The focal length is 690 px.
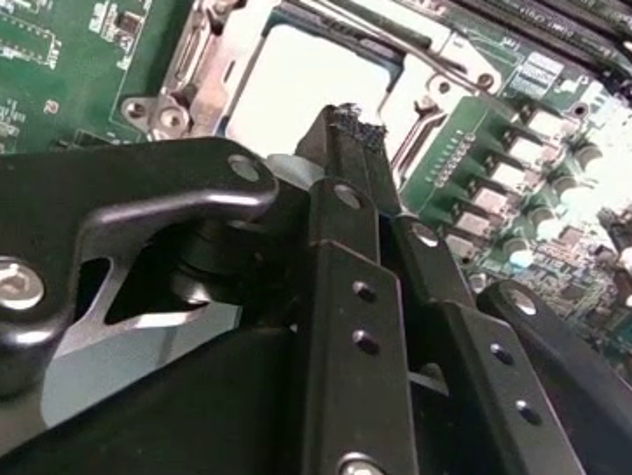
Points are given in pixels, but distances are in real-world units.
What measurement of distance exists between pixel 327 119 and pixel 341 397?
0.093 metres

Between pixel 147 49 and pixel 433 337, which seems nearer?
pixel 433 337

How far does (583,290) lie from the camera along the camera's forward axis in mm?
258

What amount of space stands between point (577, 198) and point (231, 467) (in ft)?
0.607

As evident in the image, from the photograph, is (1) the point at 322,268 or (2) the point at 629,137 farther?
(2) the point at 629,137

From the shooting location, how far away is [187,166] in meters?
0.105

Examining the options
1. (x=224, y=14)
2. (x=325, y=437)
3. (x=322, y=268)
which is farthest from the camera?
(x=224, y=14)

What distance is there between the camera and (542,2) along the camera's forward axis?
0.628 ft

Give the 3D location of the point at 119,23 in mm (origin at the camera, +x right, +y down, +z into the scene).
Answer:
(-59, -64, 201)

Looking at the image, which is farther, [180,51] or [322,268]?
[180,51]

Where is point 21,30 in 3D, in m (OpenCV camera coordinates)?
(-0.090, -0.063, 0.203)

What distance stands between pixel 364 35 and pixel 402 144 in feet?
0.123

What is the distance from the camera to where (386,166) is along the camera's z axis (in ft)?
0.491

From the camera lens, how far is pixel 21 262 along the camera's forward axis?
2.89 inches

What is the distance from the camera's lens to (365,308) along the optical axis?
0.299ft

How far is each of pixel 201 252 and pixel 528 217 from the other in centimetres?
15.8

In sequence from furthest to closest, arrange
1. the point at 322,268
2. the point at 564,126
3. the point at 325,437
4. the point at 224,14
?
the point at 564,126 > the point at 224,14 > the point at 322,268 > the point at 325,437

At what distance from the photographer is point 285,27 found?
0.192 metres

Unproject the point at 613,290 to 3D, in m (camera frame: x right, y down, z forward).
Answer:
(0.109, 0.019, 0.259)

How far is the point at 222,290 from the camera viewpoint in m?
0.114

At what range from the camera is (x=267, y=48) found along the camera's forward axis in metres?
0.196

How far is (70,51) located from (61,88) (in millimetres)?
13

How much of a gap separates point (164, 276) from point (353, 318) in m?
0.036
